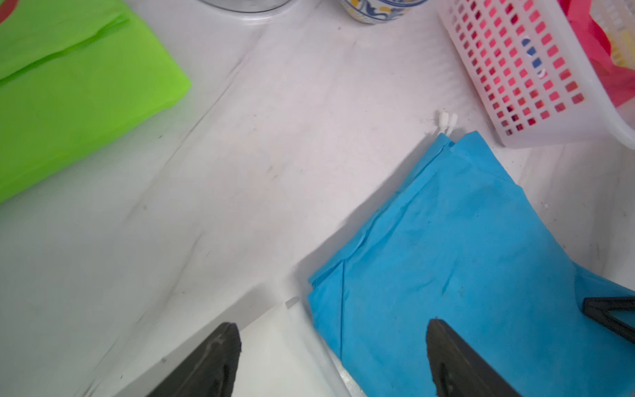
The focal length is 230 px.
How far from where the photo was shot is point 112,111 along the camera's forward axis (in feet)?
0.527

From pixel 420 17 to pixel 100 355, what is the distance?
410mm

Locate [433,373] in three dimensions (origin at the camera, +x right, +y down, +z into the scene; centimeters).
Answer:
(4.4, 6.2, 8.8)

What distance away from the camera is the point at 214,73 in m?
0.201

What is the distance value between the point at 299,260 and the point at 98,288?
135mm

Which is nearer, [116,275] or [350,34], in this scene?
[116,275]

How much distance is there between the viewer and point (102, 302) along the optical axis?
0.157 m

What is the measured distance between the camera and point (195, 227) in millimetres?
178

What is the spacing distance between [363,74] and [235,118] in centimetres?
13.5

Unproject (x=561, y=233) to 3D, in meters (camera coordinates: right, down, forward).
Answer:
(0.296, 0.039, 0.276)

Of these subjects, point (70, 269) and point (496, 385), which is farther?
point (70, 269)

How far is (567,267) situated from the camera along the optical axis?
0.800 ft

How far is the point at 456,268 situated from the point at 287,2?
287 mm

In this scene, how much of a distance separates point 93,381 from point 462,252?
0.293 m

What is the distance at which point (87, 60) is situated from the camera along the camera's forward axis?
16.0 cm

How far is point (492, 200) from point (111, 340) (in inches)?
13.19

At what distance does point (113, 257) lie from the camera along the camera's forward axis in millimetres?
163

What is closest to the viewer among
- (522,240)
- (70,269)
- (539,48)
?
(70,269)

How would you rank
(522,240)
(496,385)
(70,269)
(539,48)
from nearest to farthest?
(496,385)
(70,269)
(539,48)
(522,240)

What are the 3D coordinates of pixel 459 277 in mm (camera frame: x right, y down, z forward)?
(132, 69, 215)

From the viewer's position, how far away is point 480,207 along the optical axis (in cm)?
23.3

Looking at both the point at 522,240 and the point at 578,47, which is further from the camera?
the point at 522,240

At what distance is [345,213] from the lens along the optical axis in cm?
20.8
